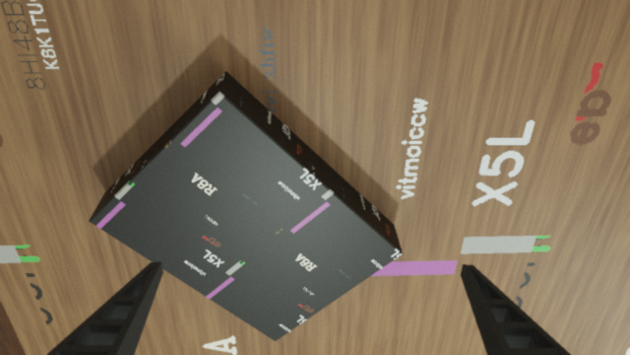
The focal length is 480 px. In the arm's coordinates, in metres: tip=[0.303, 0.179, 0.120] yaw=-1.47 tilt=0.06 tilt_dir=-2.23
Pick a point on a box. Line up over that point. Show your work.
Box: pixel (247, 213)
Where the gripper would land: (301, 90)
Offset right in the image: about -0.033 m
Offset up in the image: about -0.063 m
Image right, in the arm's axes = (cos(yaw), sin(yaw)) = (cos(-1.47), sin(-1.47)) = (0.101, -0.995)
Image up, in the arm's axes = (-sin(yaw), cos(yaw)) = (0.995, 0.101)
Move = offset right * image right + offset up * image up = -0.033 * (0.101, -0.995) + (-0.063) * (0.995, 0.101) = (-0.066, 0.026) m
Target = tip + move = (0.303, 0.179) + (-0.066, 0.026) = (0.237, 0.205) m
Distance to move = sqrt((-0.066)^2 + 0.026^2) = 0.071 m
Lined up before moving (within 0.02 m)? 0.071 >= 0.02, so no
